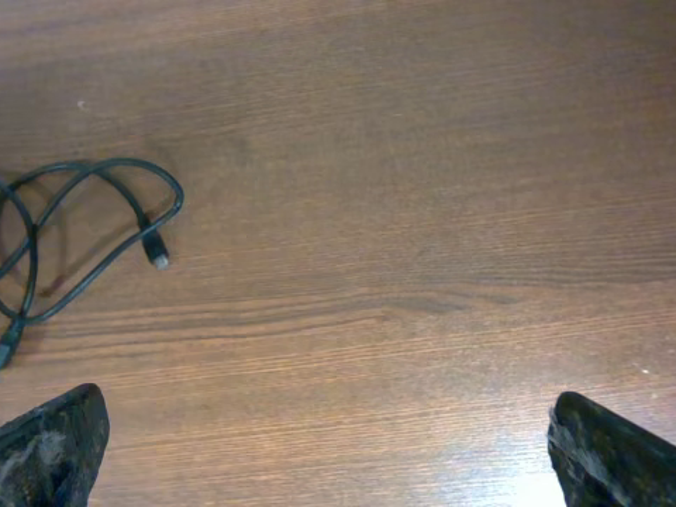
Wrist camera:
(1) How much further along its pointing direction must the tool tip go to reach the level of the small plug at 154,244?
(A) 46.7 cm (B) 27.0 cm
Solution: (B) 27.0 cm
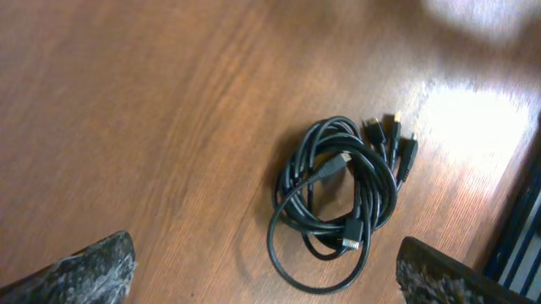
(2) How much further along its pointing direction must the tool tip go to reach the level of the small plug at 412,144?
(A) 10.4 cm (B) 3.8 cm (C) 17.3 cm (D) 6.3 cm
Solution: (C) 17.3 cm
